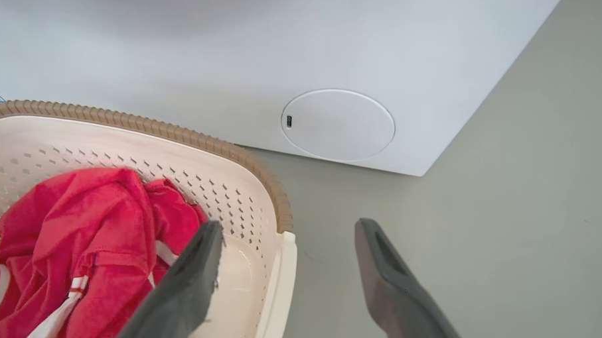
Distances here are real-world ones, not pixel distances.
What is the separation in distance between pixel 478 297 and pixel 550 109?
10.87 inches

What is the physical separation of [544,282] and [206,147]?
13.71 inches

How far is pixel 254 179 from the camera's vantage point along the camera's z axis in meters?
0.234

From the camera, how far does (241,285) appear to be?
0.305m

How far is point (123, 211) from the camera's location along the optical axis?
25.9 cm

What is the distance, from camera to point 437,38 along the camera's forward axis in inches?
7.30

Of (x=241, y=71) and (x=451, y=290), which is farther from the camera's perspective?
(x=451, y=290)

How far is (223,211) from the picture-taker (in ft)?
0.960

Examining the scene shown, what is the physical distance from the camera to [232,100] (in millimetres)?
270

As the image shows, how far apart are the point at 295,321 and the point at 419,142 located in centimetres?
19.1

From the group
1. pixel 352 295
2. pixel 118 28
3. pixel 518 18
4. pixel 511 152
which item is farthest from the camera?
pixel 511 152

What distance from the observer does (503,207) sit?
1.195 ft

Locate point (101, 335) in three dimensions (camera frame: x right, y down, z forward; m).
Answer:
(-0.144, 0.121, 0.223)

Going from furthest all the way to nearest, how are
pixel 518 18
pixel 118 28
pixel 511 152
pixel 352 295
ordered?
pixel 511 152 > pixel 352 295 > pixel 118 28 > pixel 518 18

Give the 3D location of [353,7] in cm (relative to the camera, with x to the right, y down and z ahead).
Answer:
(2.9, -8.8, 17.9)

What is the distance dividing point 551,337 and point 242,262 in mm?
295

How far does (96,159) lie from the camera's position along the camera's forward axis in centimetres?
27.2

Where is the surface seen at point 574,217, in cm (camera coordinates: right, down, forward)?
(30.1, 5.4, 36.5)

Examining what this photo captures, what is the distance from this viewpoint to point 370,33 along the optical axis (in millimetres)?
191

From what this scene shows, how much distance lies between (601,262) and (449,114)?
26.9cm

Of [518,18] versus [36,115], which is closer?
[518,18]

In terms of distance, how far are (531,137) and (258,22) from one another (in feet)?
1.241

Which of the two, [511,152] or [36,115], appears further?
[511,152]
